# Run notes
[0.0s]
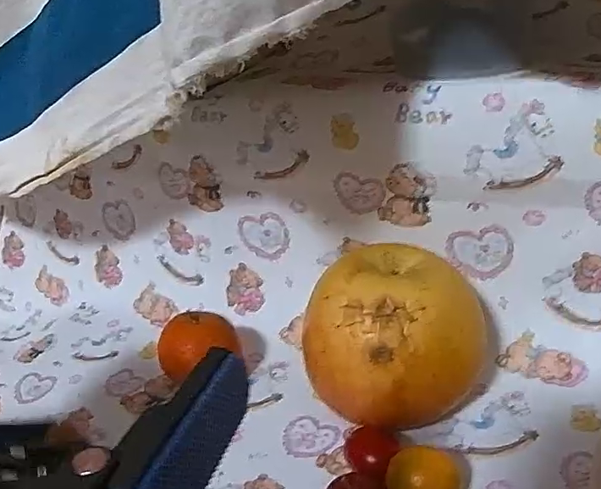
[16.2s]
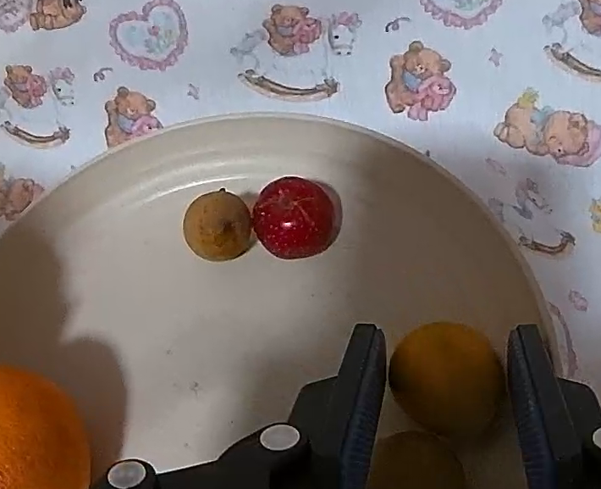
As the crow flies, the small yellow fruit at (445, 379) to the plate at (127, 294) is 11.5 centimeters.
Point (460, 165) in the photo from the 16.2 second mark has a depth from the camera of 21.3 centimeters.
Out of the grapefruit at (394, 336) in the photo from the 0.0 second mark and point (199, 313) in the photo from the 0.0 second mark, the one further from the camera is point (199, 313) in the photo from the 0.0 second mark.
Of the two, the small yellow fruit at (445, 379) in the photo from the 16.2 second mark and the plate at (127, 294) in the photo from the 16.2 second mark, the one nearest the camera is the small yellow fruit.
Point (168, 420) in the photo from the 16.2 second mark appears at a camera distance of 14.7 centimeters.
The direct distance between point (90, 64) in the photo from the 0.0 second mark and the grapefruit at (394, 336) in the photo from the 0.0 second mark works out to 21.4 centimeters.
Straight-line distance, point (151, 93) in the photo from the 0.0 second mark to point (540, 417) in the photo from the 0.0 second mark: 24.4 centimeters.
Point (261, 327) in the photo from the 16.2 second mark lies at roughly 16.0 centimeters from the camera.
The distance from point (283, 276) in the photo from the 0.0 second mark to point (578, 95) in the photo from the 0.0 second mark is 20.5 centimeters.
